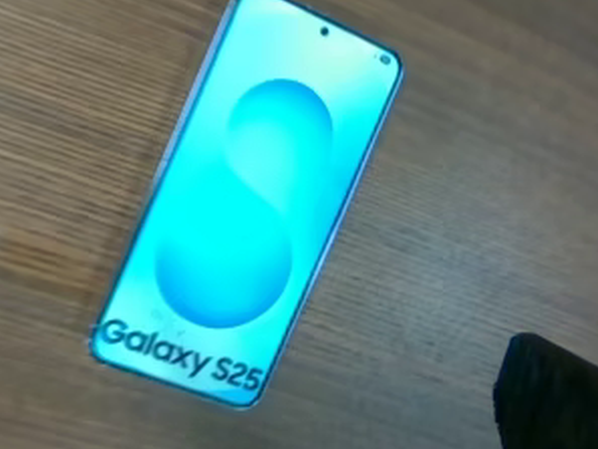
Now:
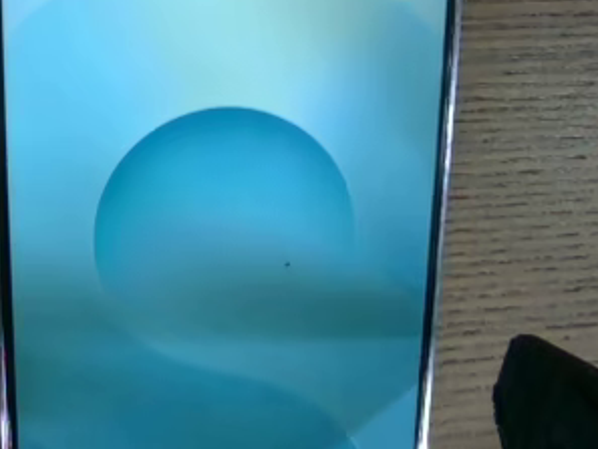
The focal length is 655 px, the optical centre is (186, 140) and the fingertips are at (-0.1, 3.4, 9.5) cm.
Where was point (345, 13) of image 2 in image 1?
[356, 68]
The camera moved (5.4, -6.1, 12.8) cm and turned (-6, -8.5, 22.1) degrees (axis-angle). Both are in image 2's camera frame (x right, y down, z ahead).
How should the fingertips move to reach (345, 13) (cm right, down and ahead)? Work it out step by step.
In image 1: (356, 68)
Lens distortion: small
With the camera's turn undone = (356, 68) rotated by (6, 8.5, -22.1) degrees = (410, -89)
Disparity in y = -89 - 13 = -102 px
Pixels from centre = -89 - 140 = -229 px
Depth = (focal length * move down - pixels from centre * move ahead) / disparity = (655 * (-6.1) - (-229) * 12.8) / (-102) = (-3995.5 - (-2931.2)) / (-102) = -1064.3 / (-102) = 10.4 cm
Right of the camera = (x - centre x) * depth / focal length = (345 - 186) * 10.4 / 655 = 2.5 cm
Down from the camera = (y - centre y) * depth / focal length = (13 - 140) * 10.4 / 655 = -2.0 cm
From the fingertips = (right, down, depth) - fingertips = (2.5, -2.0, 10.4) - (-0.1, 3.4, 9.5) = (2.6, -5.4, 0.9) cm
Between the fingers? no
